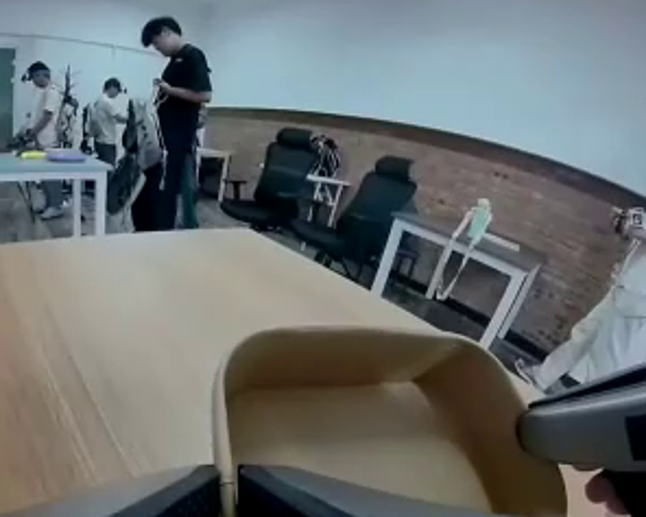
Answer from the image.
**Question:** In terms of distance to the camera, which is greater: the plate located at column 383, row 439 or the spot at column 190, row 9?
**Answer:** the spot at column 190, row 9

**Question:** What distance is the spot at column 55, row 164 from the camera at?
**Answer:** 130cm

**Question:** Which one's further back, the spot at column 516, row 337 or the spot at column 249, row 59?
**Answer:** the spot at column 249, row 59

**Question:** How far off is the spot at column 376, row 232 from whoever took this picture?
**Answer:** 223cm

**Question:** Tell me how far it is between the plate located at column 383, row 439 and the spot at column 516, row 337.
**Answer:** 304cm

**Question:** From this vantage point, how far off is the spot at column 313, row 33?
**Answer:** 336cm

